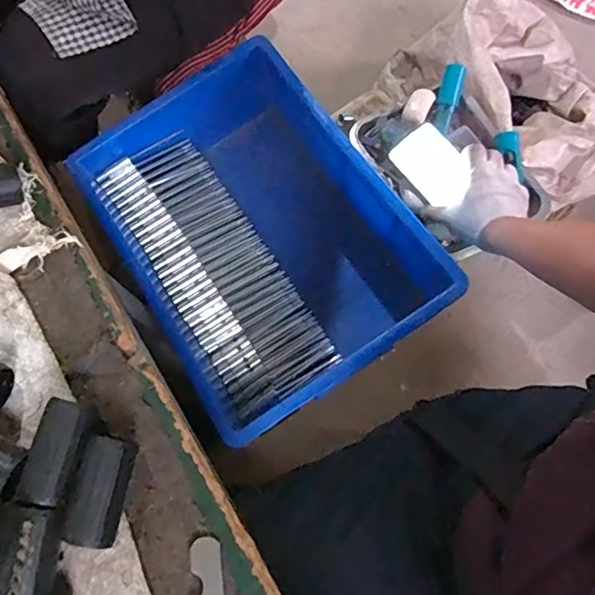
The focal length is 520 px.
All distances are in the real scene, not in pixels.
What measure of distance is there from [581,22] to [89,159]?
1148 millimetres

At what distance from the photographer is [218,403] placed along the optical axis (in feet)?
1.878

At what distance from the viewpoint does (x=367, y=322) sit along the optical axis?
2.284 feet

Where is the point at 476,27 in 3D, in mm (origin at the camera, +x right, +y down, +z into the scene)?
(320, -485, 918)

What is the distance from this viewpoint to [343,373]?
0.558 m

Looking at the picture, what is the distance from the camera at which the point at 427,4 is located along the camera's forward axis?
4.134ft

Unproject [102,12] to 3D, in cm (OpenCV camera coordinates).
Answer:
(-24.2, -35.4, 60.3)

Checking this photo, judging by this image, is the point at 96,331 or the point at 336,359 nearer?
the point at 96,331

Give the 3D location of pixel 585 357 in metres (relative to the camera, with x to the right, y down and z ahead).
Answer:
(0.487, 0.099, 0.944)

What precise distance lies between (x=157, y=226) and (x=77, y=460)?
0.373 m

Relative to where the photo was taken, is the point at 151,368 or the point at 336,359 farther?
the point at 336,359

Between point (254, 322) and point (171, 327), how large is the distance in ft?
0.342

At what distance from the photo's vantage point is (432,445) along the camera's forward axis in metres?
0.491

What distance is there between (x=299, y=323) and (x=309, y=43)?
82.0cm

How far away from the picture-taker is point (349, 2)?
3.964 feet

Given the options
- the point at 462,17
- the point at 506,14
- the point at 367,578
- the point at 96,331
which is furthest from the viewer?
the point at 506,14

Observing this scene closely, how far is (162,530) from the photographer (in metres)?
0.353

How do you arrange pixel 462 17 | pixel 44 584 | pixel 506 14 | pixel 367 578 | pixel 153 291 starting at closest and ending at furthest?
pixel 44 584
pixel 367 578
pixel 153 291
pixel 462 17
pixel 506 14

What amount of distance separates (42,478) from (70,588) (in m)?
0.073

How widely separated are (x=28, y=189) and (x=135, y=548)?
0.277 metres

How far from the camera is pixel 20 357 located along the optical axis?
0.379m

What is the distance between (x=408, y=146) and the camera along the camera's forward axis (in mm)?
709
